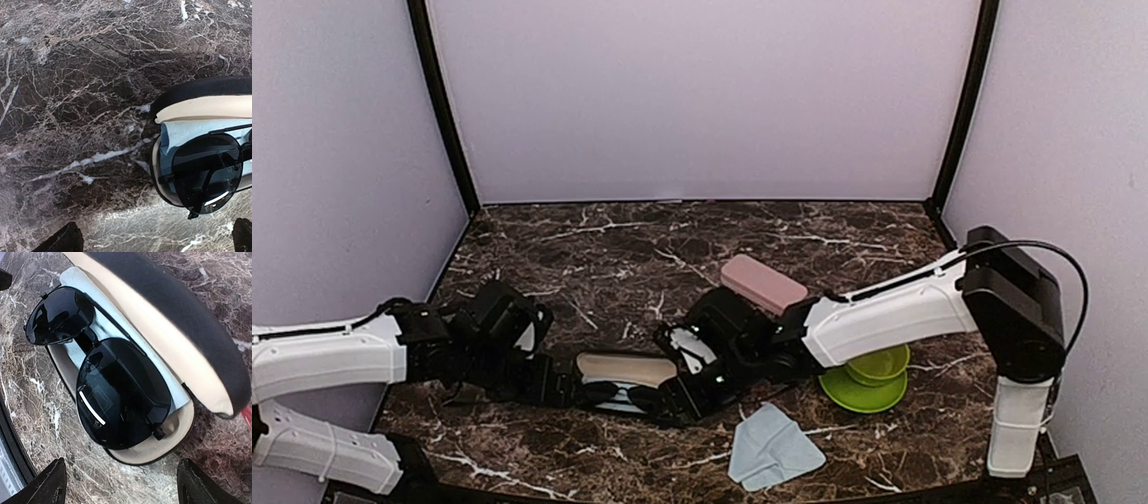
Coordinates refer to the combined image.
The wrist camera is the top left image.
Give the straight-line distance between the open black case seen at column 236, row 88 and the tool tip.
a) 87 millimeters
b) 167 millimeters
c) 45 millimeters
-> a
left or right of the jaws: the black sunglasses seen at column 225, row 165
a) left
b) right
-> b
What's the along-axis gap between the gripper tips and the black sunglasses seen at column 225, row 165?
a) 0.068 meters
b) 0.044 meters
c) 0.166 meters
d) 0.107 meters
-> b
